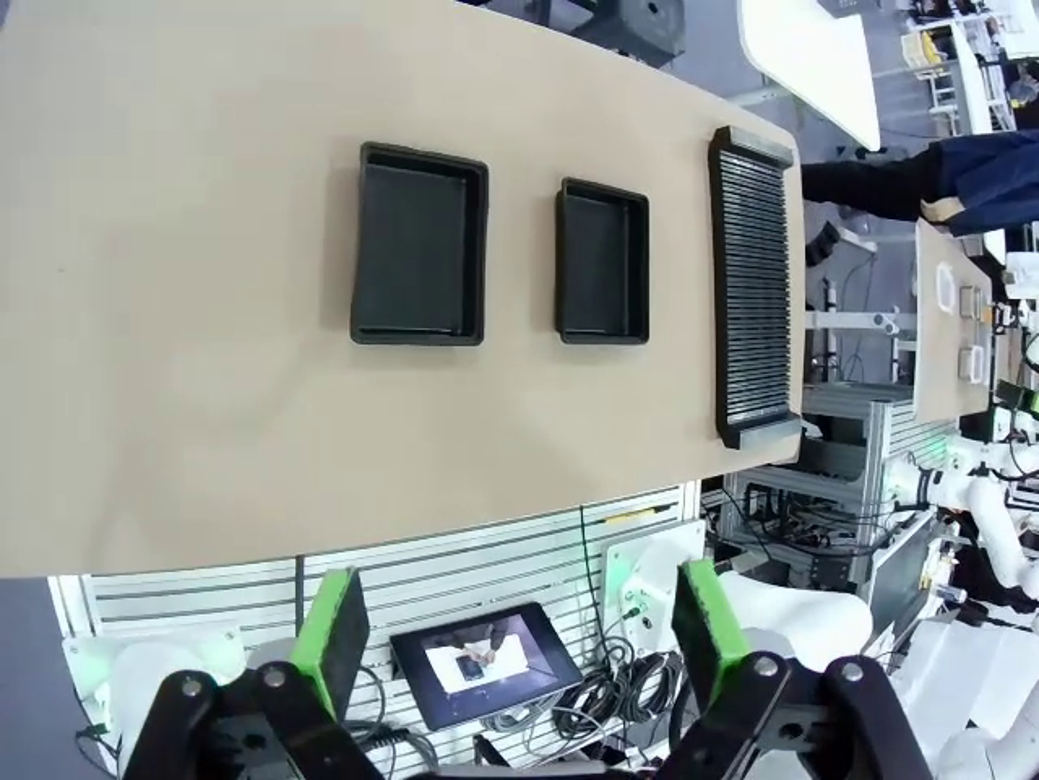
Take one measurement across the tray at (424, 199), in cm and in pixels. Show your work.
Actual size ≈ 12.7 cm
Edges: (360, 243), (485, 248)
Apparent size = √((485 − 360)² + (248 − 243)²) = 125 px
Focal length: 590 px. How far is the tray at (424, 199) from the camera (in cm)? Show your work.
Distance = focal length × actual size ÷ apparent size = 590 × 12.7 ÷ 125 = 59.9 cm
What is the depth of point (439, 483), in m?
0.614
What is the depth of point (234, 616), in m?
0.626
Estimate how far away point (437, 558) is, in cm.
77.4
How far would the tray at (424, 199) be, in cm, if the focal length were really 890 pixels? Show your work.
Distance = focal length × actual size ÷ apparent size = 890 × 12.7 ÷ 125 = 90.4 cm
